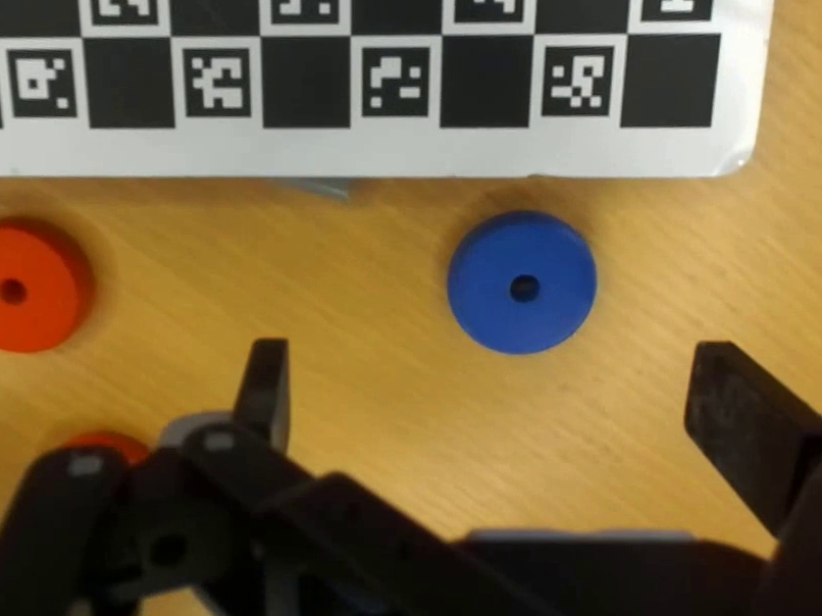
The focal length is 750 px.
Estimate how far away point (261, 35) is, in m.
0.165
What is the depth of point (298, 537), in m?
0.088
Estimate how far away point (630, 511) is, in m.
0.223
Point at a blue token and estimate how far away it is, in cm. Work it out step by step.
Position in the image: (501, 300)
Edges: (447, 282), (597, 282)
Apparent size = 597 - 447 = 150 px
Physical size ≈ 3.8 cm
Distance from the camera = focal length × physical size / apparent size = 750 × 3.8 / 150 = 19.0 cm
